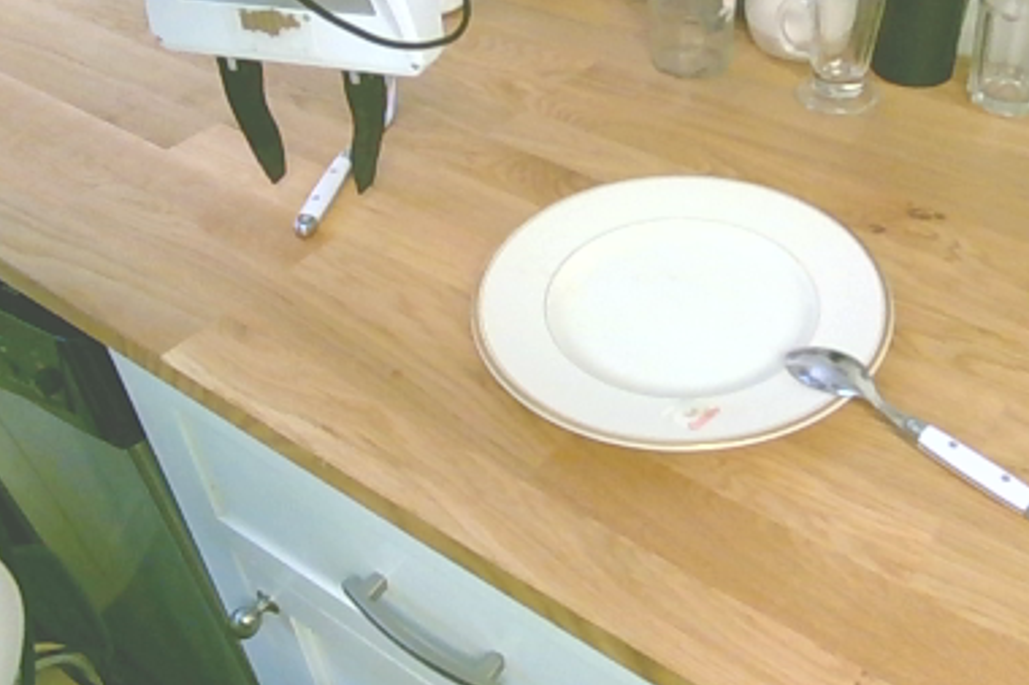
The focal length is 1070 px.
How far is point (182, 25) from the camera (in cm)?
70.4
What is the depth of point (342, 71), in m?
0.699
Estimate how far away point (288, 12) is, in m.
0.677
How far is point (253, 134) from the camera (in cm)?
74.7
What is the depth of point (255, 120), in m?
0.739
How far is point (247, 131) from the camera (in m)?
0.747
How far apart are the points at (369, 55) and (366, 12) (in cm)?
2.9
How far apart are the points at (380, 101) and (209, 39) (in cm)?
11.6
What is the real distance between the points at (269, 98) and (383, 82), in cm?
9.5
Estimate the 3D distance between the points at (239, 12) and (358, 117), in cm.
9.8
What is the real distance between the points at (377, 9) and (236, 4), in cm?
10.0
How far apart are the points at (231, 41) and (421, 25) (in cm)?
13.6
